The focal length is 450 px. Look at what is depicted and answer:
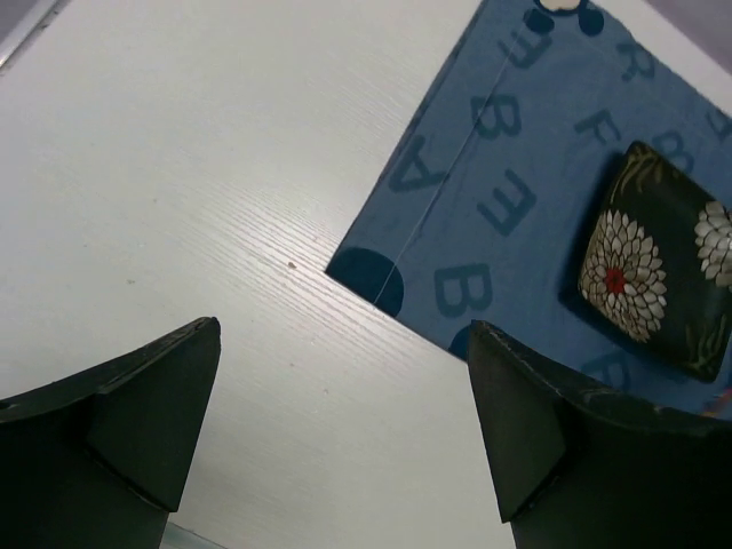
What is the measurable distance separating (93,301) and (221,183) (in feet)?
0.42

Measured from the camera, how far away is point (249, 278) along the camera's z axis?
356 mm

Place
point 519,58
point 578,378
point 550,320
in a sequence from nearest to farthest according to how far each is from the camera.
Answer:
point 578,378, point 550,320, point 519,58

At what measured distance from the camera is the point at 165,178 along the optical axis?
348 millimetres

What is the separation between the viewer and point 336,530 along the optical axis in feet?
1.15

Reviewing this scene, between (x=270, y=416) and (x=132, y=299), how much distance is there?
0.14m

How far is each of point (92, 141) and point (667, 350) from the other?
55.3 cm

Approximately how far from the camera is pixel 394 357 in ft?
1.25

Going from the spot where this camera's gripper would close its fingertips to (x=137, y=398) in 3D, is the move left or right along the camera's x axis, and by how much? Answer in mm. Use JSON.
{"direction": "left", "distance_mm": 42}

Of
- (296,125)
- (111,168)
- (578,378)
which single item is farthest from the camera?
(296,125)

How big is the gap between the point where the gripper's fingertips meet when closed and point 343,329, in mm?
223

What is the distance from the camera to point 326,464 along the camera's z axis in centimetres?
35.4

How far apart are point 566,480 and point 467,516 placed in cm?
35.1

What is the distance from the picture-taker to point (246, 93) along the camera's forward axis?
373 millimetres

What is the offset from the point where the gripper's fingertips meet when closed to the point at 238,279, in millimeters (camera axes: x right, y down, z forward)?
(-88, -16, 204)

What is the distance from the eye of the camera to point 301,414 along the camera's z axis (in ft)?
1.16

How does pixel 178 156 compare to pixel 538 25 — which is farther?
pixel 538 25

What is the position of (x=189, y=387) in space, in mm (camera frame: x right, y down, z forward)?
(-47, 30, 125)

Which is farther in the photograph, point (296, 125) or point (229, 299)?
point (296, 125)

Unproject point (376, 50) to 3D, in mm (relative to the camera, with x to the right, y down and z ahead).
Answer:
(18, -210, 411)

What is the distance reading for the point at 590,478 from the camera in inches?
2.71

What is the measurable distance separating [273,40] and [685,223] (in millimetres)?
459

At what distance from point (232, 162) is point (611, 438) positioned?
1.148 ft

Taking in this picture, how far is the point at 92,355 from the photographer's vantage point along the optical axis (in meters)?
0.32

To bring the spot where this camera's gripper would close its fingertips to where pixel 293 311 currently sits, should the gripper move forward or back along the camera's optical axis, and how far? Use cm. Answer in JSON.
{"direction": "forward", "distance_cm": 21.2}

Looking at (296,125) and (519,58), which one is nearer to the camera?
(296,125)

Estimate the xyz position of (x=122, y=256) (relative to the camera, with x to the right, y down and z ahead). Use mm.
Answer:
(-175, -16, 333)
